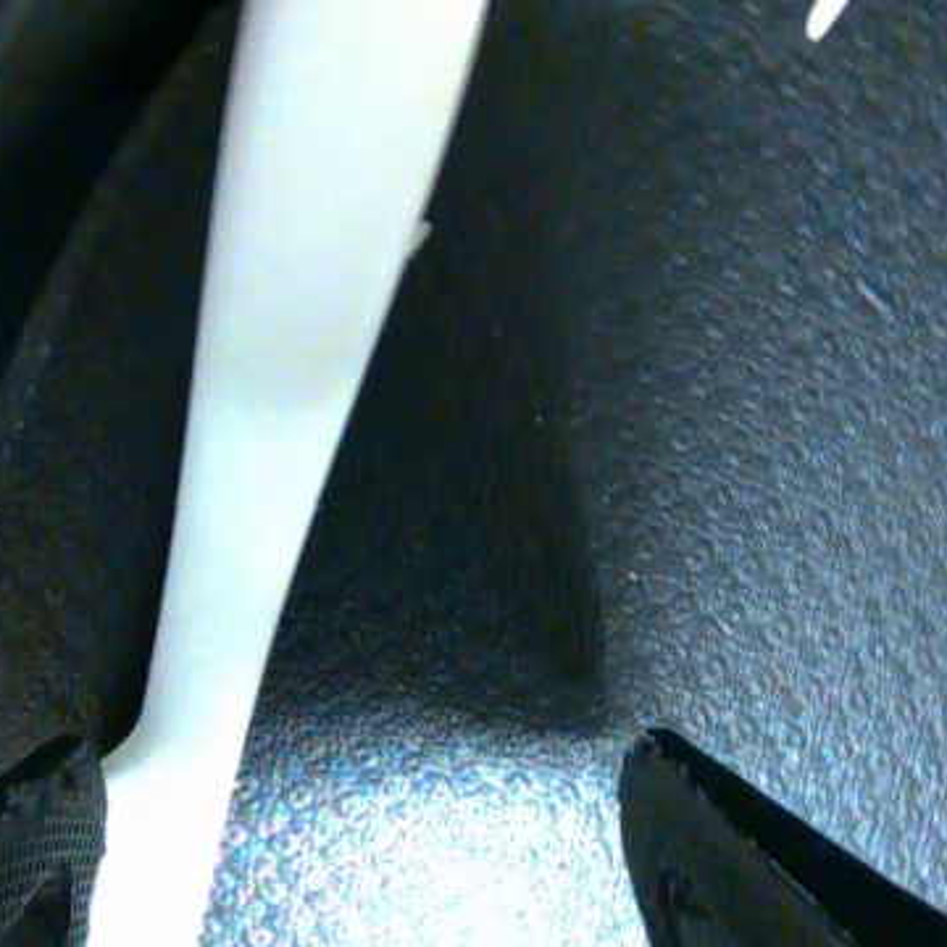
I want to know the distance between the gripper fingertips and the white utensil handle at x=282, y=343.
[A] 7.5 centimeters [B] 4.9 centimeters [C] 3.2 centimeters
B
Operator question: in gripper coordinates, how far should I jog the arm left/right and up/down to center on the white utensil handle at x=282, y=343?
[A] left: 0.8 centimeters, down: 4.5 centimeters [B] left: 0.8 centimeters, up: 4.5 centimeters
B
